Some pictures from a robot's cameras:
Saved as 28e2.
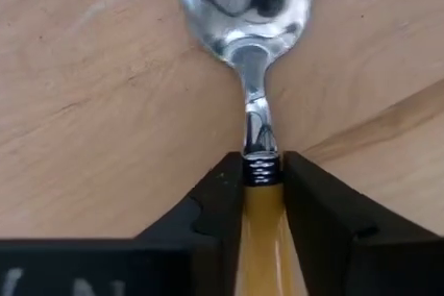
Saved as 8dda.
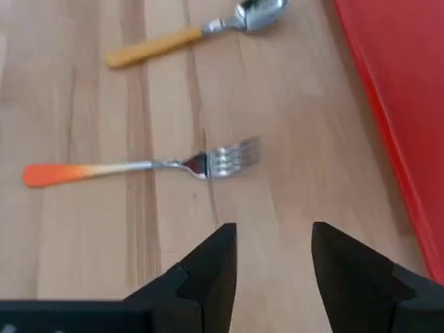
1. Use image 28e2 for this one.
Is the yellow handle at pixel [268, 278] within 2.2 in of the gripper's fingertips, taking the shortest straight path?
yes
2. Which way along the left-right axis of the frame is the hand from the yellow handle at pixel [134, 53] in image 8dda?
right
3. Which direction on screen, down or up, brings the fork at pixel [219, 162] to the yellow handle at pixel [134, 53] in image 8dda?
up
